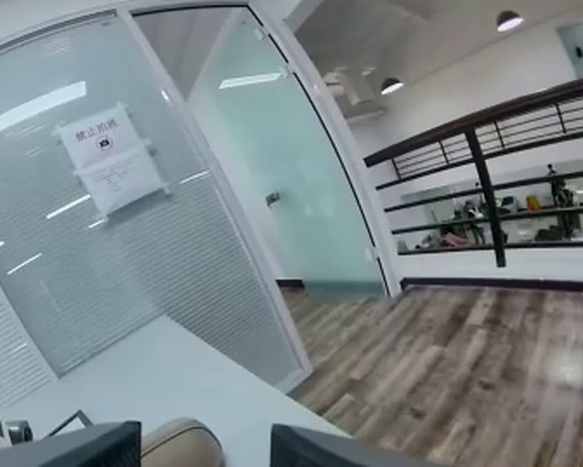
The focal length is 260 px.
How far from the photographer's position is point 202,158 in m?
1.257

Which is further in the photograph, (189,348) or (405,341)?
(405,341)

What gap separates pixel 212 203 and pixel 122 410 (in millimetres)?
1030

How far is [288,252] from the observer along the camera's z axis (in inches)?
102.41

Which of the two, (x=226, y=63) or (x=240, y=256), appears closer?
(x=240, y=256)

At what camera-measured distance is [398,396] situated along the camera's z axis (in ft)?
3.509

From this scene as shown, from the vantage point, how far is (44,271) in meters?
0.725

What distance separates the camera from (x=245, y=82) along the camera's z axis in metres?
2.032

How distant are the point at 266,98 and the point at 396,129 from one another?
4.724 meters

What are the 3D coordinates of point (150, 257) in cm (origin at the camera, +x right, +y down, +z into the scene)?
(-59.9, 8.7, 101.5)

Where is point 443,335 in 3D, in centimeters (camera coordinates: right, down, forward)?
(84.9, 49.8, 135.1)

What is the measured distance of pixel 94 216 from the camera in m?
0.895

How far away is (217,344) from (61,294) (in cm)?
75.4

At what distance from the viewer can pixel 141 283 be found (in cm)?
96.9

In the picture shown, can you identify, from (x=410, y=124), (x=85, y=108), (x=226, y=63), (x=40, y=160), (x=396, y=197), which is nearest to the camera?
(x=40, y=160)

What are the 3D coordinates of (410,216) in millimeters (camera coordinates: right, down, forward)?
(1476, -245, 3408)

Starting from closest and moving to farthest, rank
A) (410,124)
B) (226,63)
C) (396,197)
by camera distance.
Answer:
(226,63)
(396,197)
(410,124)

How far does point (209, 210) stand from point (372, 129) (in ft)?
19.092

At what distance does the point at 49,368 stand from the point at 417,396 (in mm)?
1590

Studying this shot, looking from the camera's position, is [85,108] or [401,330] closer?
[85,108]

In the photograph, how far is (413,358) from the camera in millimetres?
1277

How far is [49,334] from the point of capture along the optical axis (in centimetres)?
68.6

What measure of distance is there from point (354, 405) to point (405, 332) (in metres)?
0.587
